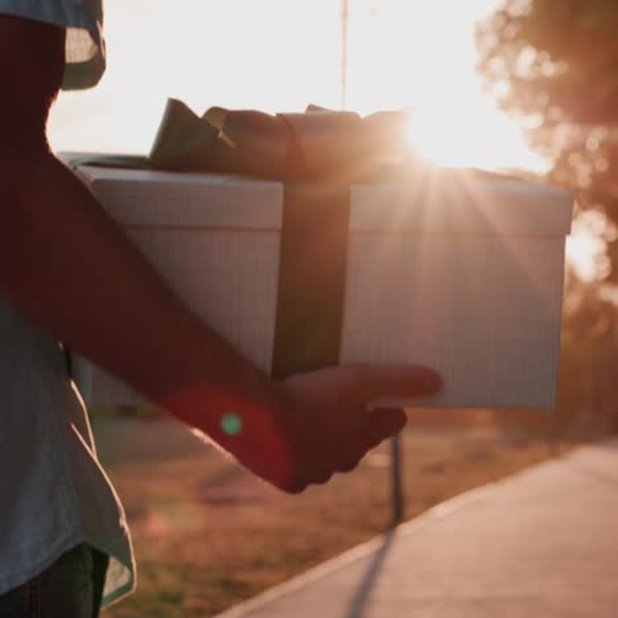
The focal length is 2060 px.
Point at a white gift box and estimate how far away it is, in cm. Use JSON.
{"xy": [399, 274], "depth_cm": 146.1}
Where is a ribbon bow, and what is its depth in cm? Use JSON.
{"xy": [279, 144], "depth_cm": 143.0}
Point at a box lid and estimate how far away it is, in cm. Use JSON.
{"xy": [367, 202], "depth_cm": 146.3}
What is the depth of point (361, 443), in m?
1.331
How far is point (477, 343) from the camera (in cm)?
147.1
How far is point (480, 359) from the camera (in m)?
1.474
